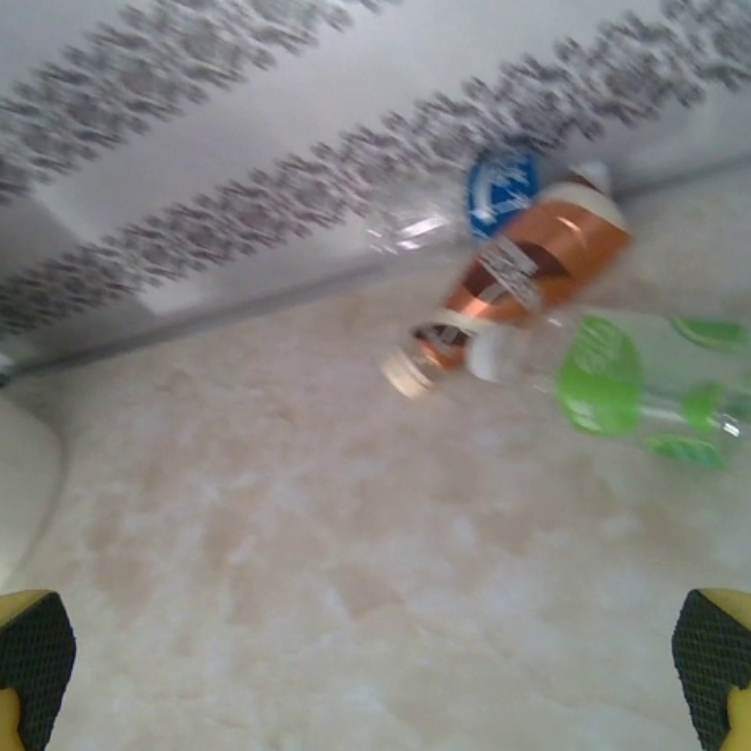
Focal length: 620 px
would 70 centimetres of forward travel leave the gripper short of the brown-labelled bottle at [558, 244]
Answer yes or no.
No
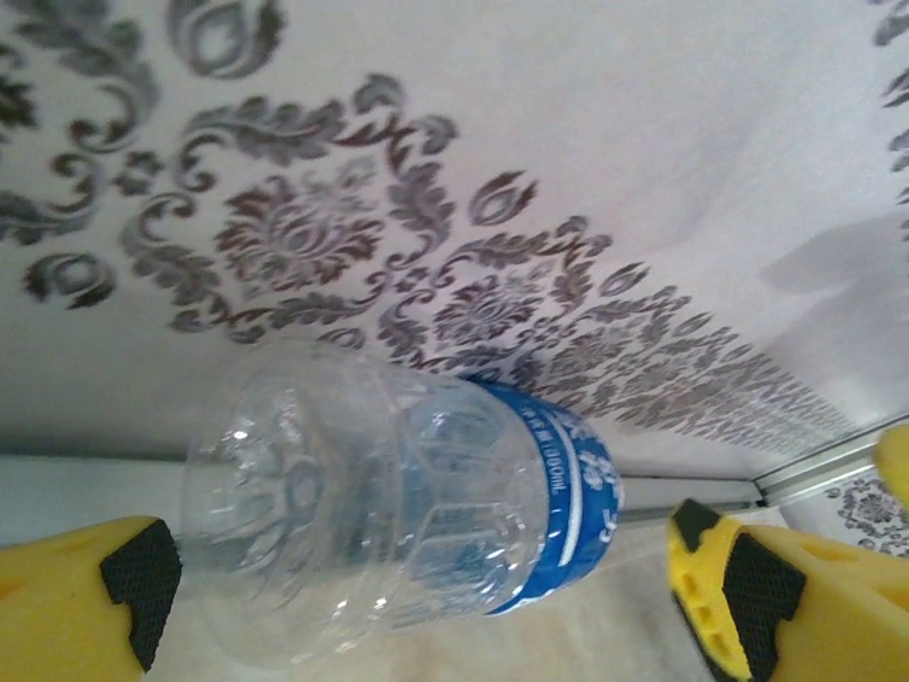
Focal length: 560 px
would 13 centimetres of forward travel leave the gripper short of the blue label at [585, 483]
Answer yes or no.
No
